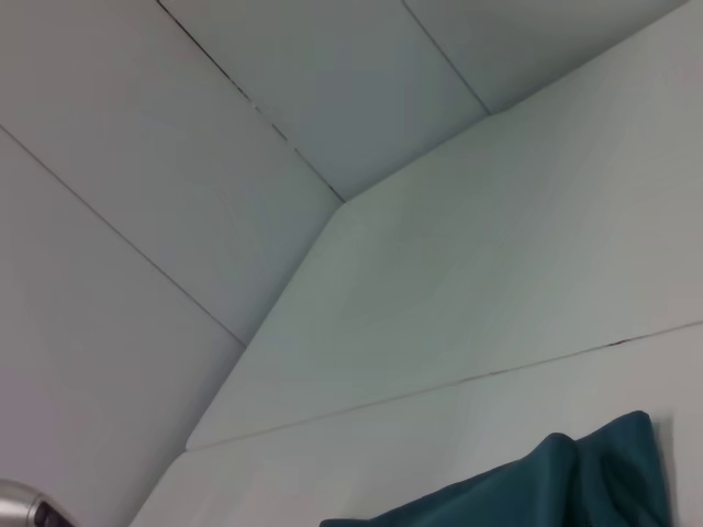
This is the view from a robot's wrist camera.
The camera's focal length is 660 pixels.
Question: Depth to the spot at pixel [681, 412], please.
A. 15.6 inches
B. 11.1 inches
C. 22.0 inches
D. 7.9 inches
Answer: A

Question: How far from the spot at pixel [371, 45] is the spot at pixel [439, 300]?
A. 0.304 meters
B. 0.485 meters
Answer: B

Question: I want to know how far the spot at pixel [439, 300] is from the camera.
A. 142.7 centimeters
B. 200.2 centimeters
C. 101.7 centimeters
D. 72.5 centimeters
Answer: D

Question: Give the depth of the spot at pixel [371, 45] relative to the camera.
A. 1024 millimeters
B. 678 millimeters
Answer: A

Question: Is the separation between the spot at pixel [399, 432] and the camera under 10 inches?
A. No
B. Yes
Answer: A

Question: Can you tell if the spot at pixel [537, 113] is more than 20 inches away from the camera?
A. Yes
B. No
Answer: A

